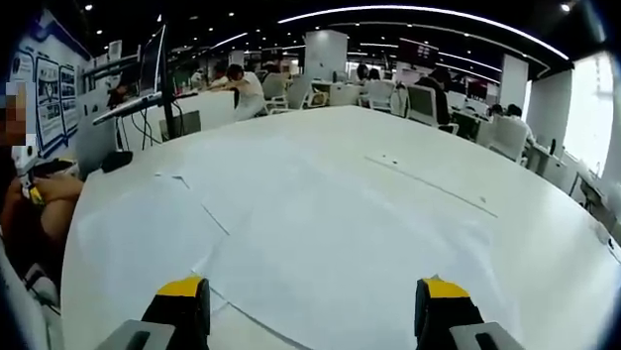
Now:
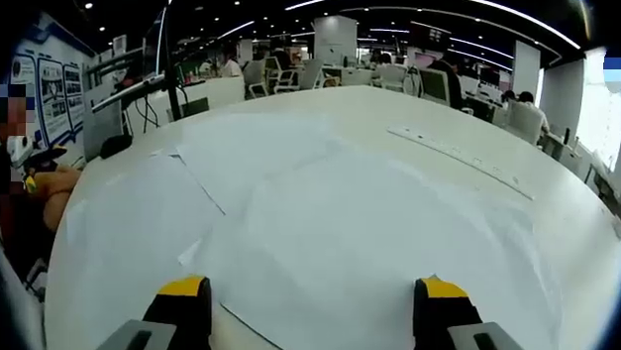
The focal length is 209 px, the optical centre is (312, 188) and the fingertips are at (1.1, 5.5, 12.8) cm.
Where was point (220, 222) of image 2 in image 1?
[224, 240]
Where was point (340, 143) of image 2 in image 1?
[322, 169]
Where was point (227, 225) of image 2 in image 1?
[229, 243]
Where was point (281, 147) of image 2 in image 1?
[272, 173]
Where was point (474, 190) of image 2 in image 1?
[439, 212]
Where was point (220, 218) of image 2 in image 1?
[223, 238]
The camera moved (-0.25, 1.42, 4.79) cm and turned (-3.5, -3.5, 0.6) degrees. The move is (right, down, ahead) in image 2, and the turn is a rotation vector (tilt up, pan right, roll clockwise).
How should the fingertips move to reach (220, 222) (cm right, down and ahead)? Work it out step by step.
In image 1: (224, 240)
Lens distortion: too large to triangulate
Depth ≈ 16.1 cm
Right of the camera ≈ -7.7 cm
Down from the camera ≈ 2.9 cm
Offset = (right, down, depth) - fingertips = (-7.7, 2.9, 16.1) - (1.1, 5.5, 12.8) = (-8.8, -2.6, 3.3) cm
Would closing now pinch that exact spot? no
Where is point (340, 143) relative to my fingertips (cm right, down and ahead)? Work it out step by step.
In image 1: (322, 169)
Lens distortion: too large to triangulate
Depth ≈ 29.3 cm
Right of the camera = (x - centre x) × depth / focal length = (340 - 312) × 29.3 / 209 = 3.9 cm
Down from the camera = (y - centre y) × depth / focal length = (143 - 188) × 29.3 / 209 = -6.3 cm
Offset = (right, down, depth) - fingertips = (3.9, -6.3, 29.3) - (1.1, 5.5, 12.8) = (2.8, -11.8, 16.5) cm
Would closing now pinch that exact spot? no
